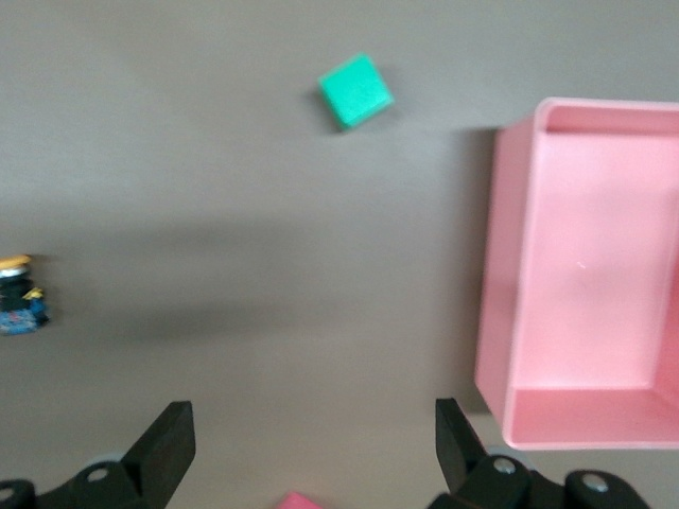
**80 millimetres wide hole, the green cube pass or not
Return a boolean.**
True

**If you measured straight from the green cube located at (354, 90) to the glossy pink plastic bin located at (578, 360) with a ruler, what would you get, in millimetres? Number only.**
401

